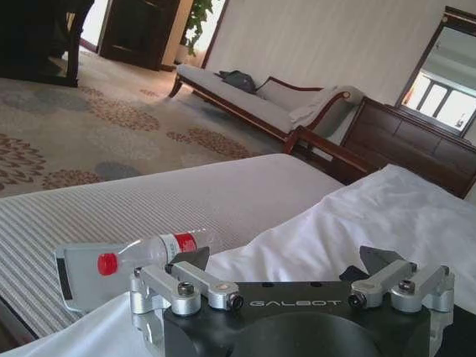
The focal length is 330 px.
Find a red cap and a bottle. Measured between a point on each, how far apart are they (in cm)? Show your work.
Red cap: pixel (107, 260), depth: about 47.0 cm
Bottle: pixel (157, 250), depth: about 51.1 cm
Offset across the image: about 5.9 cm
Depth offset = 51.1 - 47.0 = 4.1 cm
Total distance = sqrt(offset across the image^2 + depth offset^2) = sqrt(5.9^2 + 4.1^2) = 7.2 cm
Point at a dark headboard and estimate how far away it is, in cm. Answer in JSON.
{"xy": [384, 135], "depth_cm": 289.4}
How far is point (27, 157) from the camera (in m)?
1.476
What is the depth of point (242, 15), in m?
3.822
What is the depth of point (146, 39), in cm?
423.8
